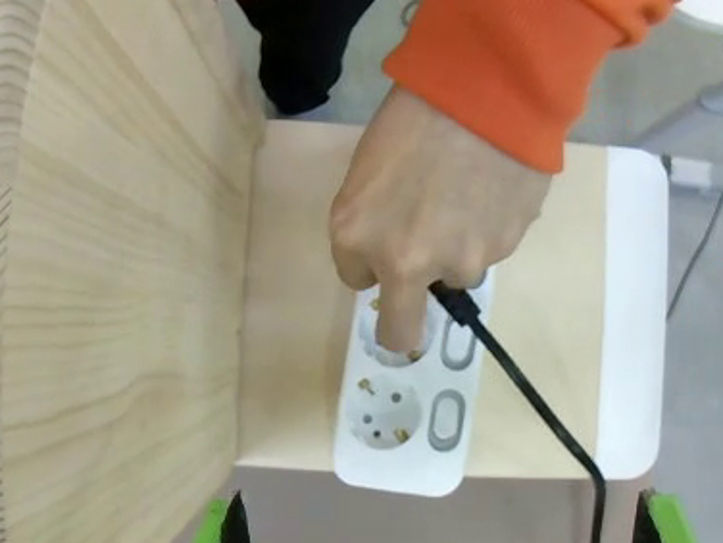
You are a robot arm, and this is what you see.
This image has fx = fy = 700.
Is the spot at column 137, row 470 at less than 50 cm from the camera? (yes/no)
Yes
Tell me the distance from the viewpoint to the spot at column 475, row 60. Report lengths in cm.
25.9 cm
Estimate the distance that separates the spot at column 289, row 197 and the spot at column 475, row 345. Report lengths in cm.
13.5 cm
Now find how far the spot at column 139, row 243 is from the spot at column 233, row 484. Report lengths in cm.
27.4 cm
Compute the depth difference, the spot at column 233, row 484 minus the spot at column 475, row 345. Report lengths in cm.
8.5 cm
